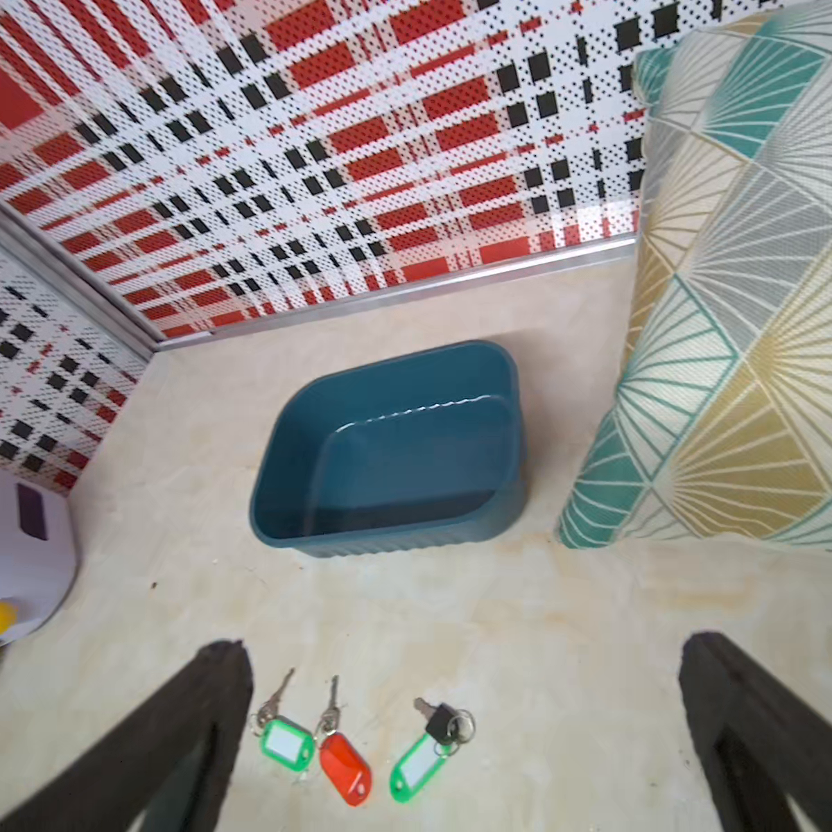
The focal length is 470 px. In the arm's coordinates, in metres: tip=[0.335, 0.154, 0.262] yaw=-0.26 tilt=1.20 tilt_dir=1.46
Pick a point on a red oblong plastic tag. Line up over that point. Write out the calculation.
Red oblong plastic tag: pixel (342, 764)
Going straight down, the gripper lands at: (614, 782)
Gap right in the picture ≈ -0.183 m
Gap up in the picture ≈ 0.012 m
Picture right, in the arm's axes = (cos(yaw), sin(yaw)) = (cos(-0.26), sin(-0.26)) = (0.966, -0.257)
Picture up, in the arm's axes = (-sin(yaw), cos(yaw)) = (0.257, 0.966)
Move = gap right × picture right + gap up × picture up = -0.183 × (0.966, -0.257) + 0.012 × (0.257, 0.966) = (-0.174, 0.059) m
Target = tip + move = (0.335, 0.154) + (-0.174, 0.059) = (0.161, 0.213) m
Distance to move = √((-0.174)² + 0.059²) = 0.184 m
Lined up already (within 0.02 m)? 0.184 ≥ 0.02, so no
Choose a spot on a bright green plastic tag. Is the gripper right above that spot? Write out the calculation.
Bright green plastic tag: pixel (287, 743)
Going straight down, the gripper lands at: (614, 782)
Gap right in the picture ≈ -0.234 m
Gap up in the picture ≈ 0.026 m
Picture right, in the arm's axes = (cos(yaw), sin(yaw)) = (cos(-0.26), sin(-0.26)) = (0.966, -0.257)
Picture up, in the arm's axes = (-sin(yaw), cos(yaw)) = (0.257, 0.966)
Move = gap right × picture right + gap up × picture up = -0.234 × (0.966, -0.257) + 0.026 × (0.257, 0.966) = (-0.219, 0.085) m
Target = tip + move = (0.335, 0.154) + (-0.219, 0.085) = (0.116, 0.239) m
Distance to move = √((-0.219)² + 0.085²) = 0.235 m
Lined up (within 0.02 m)? 0.235 ≥ 0.02, so no
